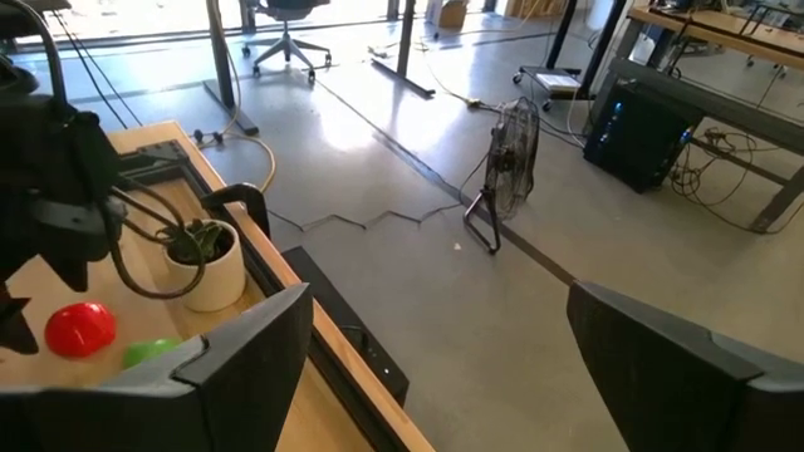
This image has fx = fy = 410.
> How much lateral travel brings the tool tip in line with the small potted plant?
For the small potted plant: 219 millimeters left.
> By how much should the gripper move forward to bring its tips level with the small potted plant?
Roughly 292 millimeters.
